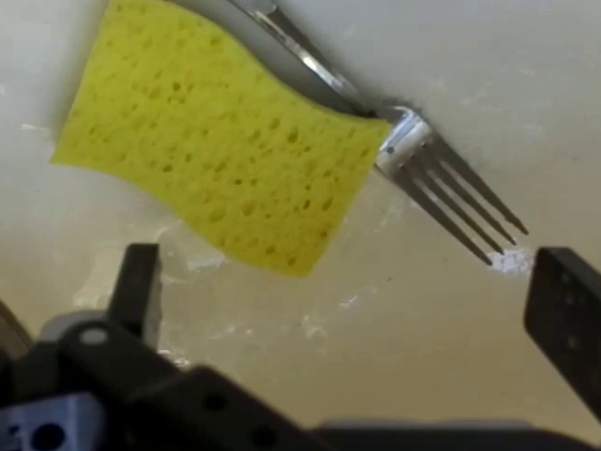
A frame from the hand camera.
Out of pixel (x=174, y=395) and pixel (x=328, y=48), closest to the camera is pixel (x=174, y=395).
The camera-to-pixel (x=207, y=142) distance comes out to 0.257 m.
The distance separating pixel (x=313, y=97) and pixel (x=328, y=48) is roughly 0.020 m.
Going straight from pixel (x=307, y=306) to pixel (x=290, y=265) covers 0.042 m.
